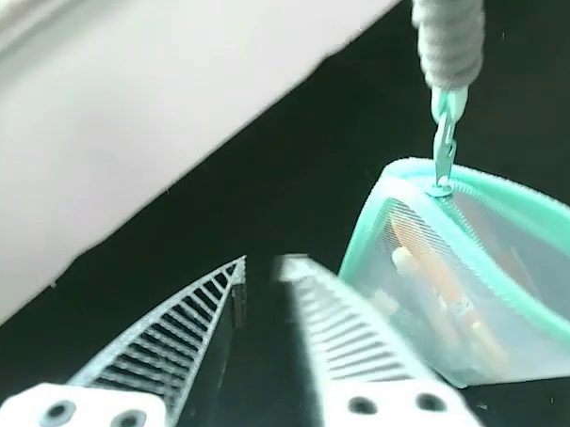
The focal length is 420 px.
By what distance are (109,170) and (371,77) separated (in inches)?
12.33

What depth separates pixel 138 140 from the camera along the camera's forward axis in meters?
0.397

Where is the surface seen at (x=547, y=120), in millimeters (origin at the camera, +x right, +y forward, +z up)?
(264, 428, 93)

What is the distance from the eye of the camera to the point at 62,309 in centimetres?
47.8

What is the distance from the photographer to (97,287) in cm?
48.8

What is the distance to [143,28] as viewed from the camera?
1.120 feet

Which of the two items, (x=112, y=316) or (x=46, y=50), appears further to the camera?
(x=112, y=316)

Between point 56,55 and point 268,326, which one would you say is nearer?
point 56,55

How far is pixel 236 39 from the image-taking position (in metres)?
0.402

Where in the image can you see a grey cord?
(447,31)

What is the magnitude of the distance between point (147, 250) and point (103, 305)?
0.254 ft

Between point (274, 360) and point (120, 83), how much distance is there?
0.934 ft

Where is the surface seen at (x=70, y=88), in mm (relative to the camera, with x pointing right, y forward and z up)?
(-167, 332, 97)

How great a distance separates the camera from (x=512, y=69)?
47.0 centimetres

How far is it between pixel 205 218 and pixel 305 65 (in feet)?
0.694

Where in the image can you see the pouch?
[474, 276]

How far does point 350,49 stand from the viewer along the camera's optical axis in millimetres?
499

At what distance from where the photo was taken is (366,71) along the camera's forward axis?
50.4cm
